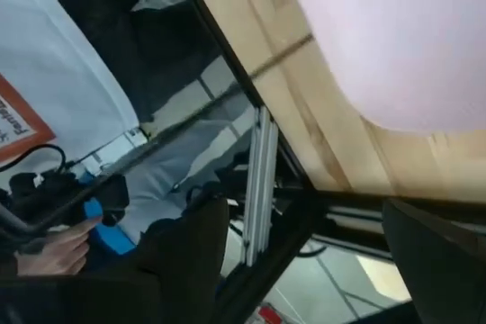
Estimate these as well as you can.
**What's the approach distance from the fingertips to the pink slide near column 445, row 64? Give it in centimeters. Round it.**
7 cm.

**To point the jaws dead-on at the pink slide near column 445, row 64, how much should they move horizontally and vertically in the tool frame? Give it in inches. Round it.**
Right 3 in, up 2 in.

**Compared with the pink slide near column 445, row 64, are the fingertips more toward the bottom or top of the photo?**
Bottom.

